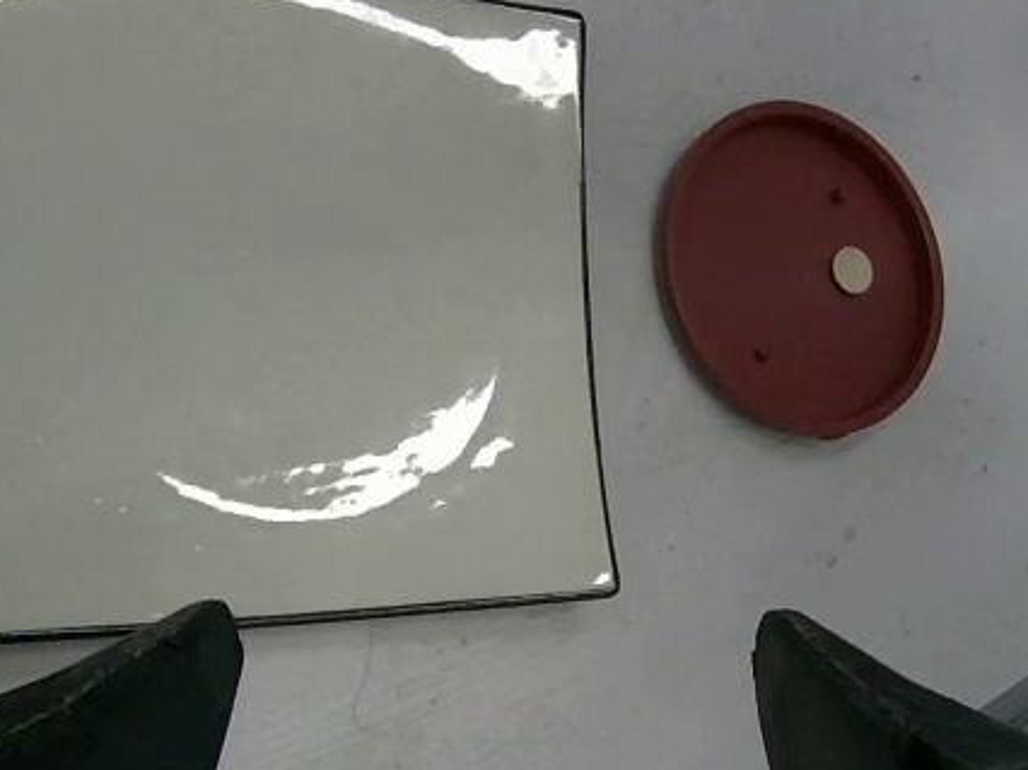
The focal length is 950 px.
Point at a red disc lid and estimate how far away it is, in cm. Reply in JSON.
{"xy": [802, 283], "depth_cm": 41.1}
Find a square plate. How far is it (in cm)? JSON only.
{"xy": [244, 327], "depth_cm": 29.2}
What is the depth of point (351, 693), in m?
0.313
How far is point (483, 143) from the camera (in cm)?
33.2
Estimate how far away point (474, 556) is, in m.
0.319
